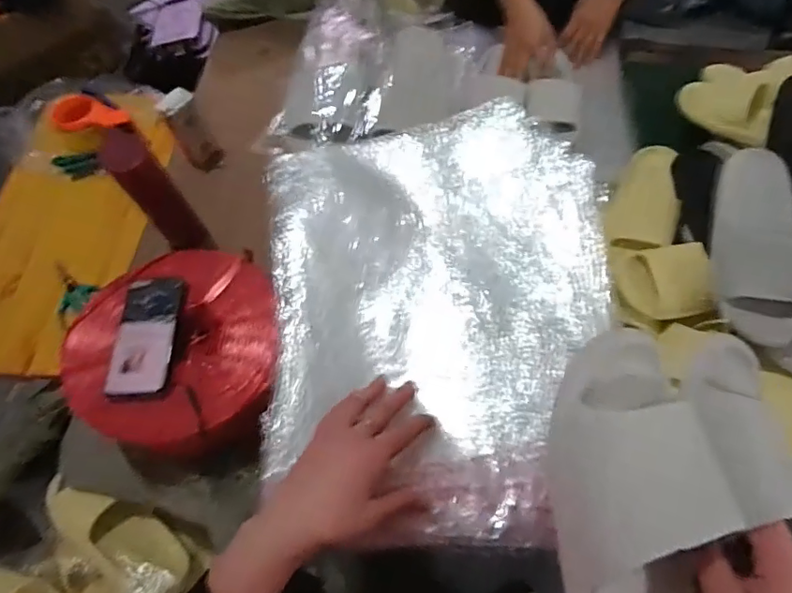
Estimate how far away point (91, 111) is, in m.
1.017
